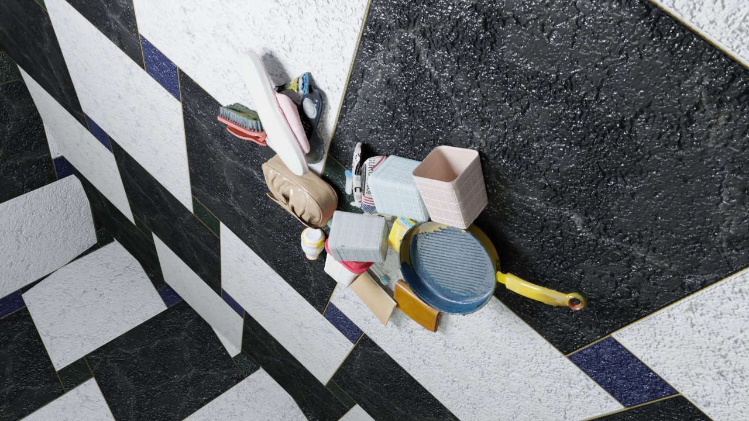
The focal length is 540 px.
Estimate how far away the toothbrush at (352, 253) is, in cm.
134.7
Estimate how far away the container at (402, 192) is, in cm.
99.5
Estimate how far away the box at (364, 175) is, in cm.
110.2
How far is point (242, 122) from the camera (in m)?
1.24
